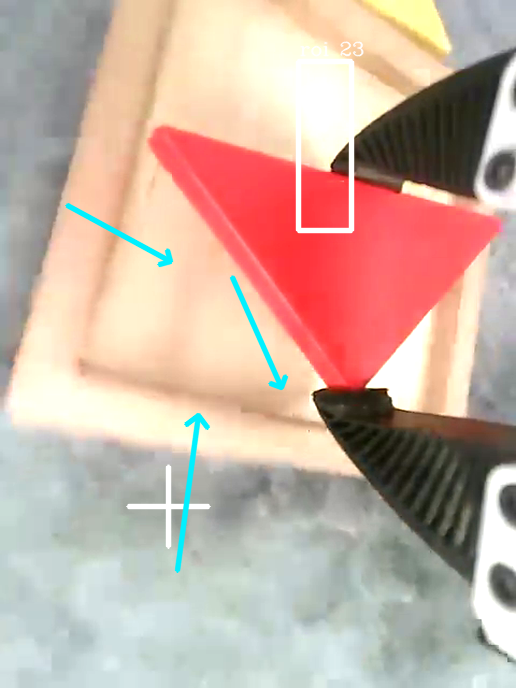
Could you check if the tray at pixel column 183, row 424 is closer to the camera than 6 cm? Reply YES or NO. NO
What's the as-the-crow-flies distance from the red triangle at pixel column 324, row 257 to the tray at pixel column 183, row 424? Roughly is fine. 5 cm
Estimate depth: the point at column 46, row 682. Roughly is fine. 10 cm
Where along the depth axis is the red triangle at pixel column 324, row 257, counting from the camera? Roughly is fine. 11 cm
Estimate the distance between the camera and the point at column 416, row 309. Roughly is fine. 12 cm
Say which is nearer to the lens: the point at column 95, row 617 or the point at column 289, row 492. The point at column 95, row 617
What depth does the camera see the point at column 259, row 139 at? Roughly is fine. 12 cm
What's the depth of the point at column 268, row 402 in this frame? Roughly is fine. 12 cm
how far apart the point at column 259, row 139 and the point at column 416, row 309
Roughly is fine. 6 cm
